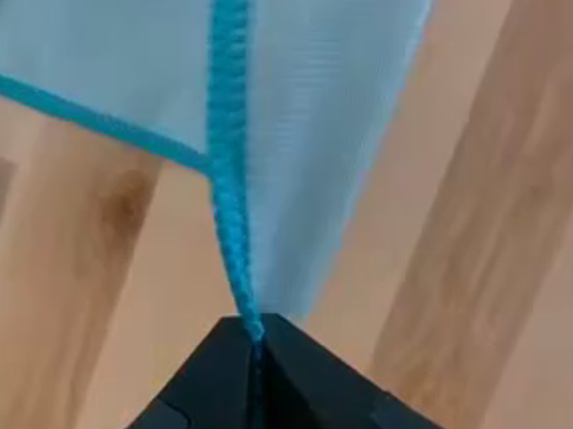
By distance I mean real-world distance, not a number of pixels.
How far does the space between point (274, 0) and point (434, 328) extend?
0.119 m

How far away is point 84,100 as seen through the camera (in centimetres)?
19.3

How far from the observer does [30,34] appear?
0.187 metres

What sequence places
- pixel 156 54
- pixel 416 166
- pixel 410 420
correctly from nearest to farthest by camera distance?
pixel 410 420 < pixel 156 54 < pixel 416 166

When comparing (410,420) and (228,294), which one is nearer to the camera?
(410,420)

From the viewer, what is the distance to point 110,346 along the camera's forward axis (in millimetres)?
205

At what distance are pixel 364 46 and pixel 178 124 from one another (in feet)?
0.204

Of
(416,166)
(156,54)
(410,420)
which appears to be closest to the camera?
(410,420)

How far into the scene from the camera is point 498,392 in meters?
0.235

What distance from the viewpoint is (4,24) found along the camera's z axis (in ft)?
0.606

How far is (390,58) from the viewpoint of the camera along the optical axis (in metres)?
0.210

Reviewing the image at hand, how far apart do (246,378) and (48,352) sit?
0.143 meters

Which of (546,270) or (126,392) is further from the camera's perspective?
(546,270)

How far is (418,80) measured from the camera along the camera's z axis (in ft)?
0.702

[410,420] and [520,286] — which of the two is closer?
[410,420]

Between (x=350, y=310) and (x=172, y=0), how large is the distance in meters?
0.114

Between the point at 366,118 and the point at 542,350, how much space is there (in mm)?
102

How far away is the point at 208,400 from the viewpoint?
0.237ft

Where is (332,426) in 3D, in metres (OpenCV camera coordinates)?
(0.005, 0.022, 0.068)

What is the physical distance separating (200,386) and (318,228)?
0.448 ft

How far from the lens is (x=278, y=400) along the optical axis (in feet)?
0.277

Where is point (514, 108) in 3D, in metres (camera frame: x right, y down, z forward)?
(0.072, -0.034, 0.222)

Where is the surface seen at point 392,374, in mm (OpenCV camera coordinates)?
(35, 54, 226)
